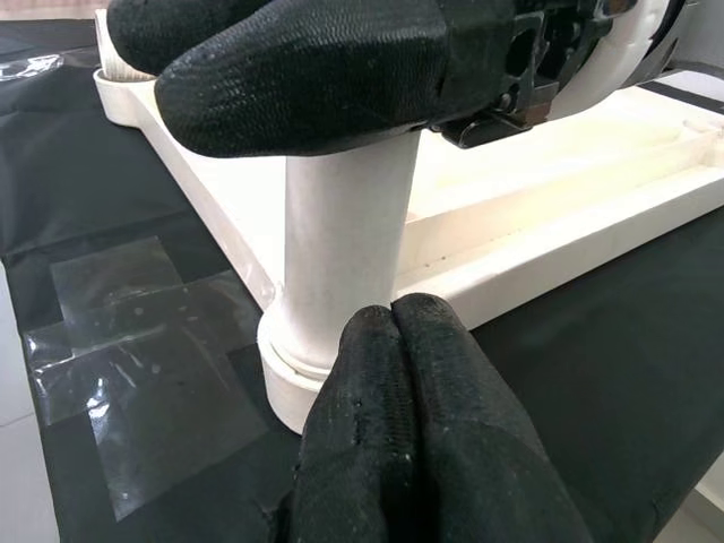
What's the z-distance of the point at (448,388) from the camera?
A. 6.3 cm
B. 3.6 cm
A

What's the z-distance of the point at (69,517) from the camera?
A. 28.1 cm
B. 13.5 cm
B

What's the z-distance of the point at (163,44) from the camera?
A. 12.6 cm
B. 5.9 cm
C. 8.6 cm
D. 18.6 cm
C

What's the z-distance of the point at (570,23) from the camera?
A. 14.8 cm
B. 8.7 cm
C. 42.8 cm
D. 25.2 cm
B

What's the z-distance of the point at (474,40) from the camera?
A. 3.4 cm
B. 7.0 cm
B

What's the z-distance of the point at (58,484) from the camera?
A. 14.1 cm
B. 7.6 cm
A

